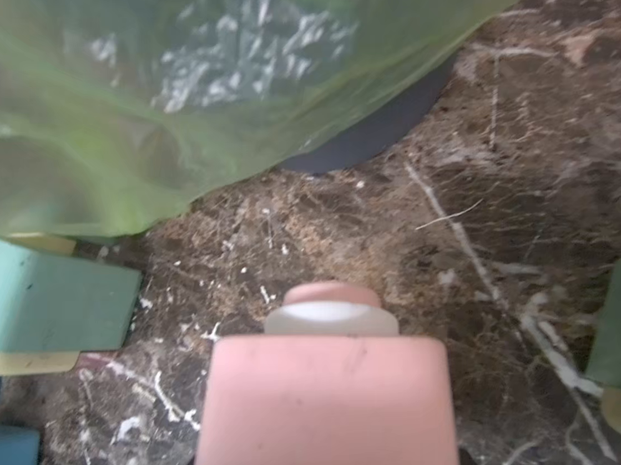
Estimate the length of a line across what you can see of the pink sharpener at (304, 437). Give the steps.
True size ~ 4.9 cm
Edge pixels: (199, 437), (455, 437)
Size in pixels = 455 - 199 = 256 px
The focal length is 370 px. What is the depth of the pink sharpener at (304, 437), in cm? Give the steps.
Distance = focal length * true size / size in pixels = 370 * 4.9 / 256 = 7.1 cm
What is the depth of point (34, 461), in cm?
25.5
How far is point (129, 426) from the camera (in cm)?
24.0
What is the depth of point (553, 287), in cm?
17.4
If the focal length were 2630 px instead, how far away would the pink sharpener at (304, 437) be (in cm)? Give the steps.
Distance = focal length * true size / size in pixels = 2630 * 4.9 / 256 = 50.3 cm
